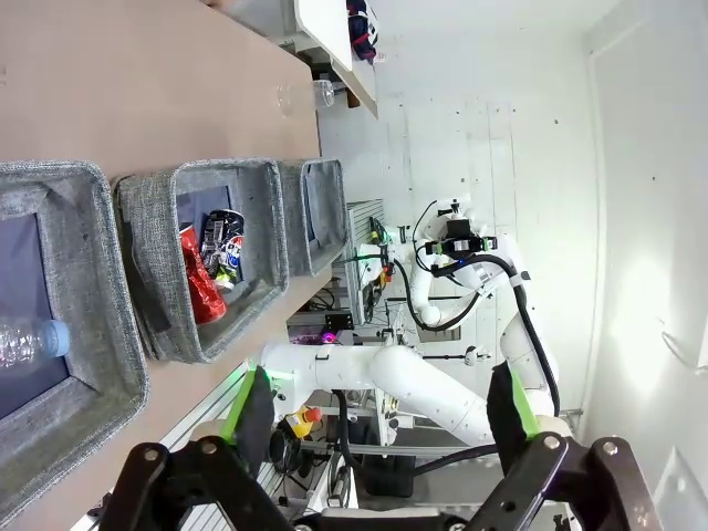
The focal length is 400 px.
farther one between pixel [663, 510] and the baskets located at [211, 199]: Pixel [663, 510]
